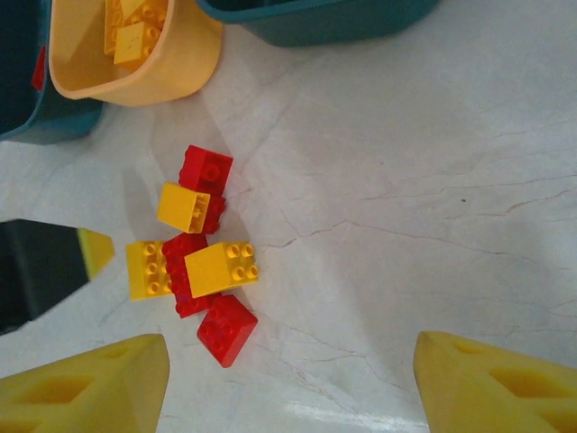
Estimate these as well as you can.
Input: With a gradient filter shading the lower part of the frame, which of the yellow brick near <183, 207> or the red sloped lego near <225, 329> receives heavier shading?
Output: the red sloped lego
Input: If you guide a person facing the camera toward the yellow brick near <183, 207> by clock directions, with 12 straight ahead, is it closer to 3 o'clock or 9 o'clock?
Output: 3 o'clock
